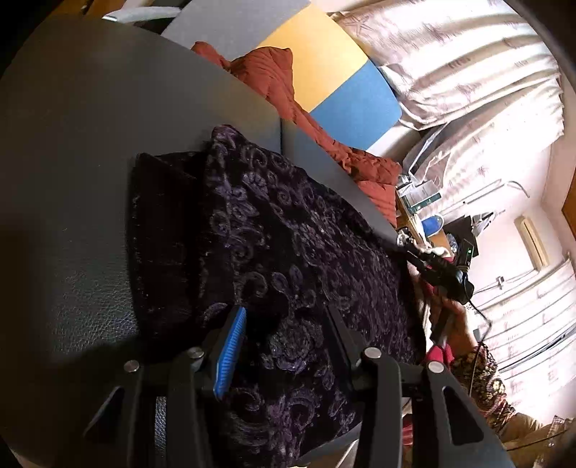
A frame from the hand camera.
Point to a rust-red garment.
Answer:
(274, 76)
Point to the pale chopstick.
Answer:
This image doesn't seem to have a pale chopstick in it.
